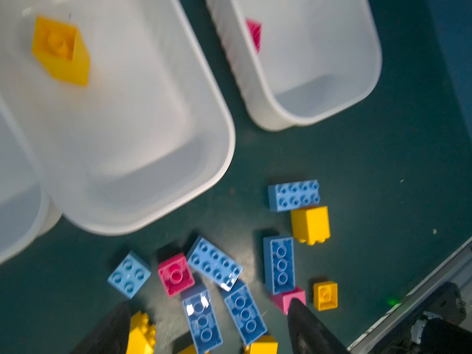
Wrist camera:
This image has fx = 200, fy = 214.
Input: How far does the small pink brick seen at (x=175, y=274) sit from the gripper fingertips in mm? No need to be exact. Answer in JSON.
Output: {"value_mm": 140}
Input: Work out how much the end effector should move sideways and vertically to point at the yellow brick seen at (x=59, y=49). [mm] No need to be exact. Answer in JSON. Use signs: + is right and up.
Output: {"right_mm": -125, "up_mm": 115}
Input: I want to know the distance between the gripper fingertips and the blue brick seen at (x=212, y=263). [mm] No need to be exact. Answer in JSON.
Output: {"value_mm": 139}
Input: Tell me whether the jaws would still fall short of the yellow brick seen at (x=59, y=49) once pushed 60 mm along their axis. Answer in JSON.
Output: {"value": true}
